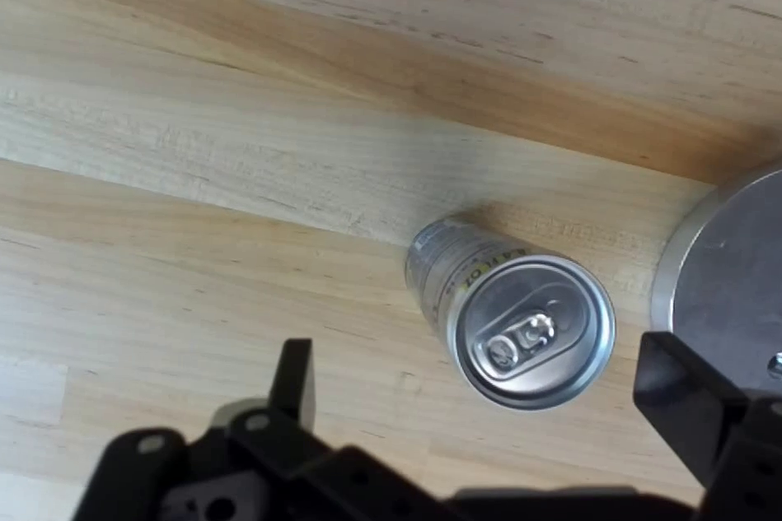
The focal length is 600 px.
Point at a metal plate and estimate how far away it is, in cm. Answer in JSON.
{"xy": [768, 293], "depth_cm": 31.5}
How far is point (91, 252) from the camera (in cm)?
31.9
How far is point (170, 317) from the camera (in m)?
0.328
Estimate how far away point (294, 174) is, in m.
0.316
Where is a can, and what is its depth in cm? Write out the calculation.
Location: (518, 313)
Edge pixels: (478, 391), (529, 244)
Size in pixels = √((529 − 478)² + (391 − 244)²) = 156 px
True size ≈ 5.0 cm
Depth = focal length × true size / size in pixels = 600 × 5.0 / 156 = 19.2 cm
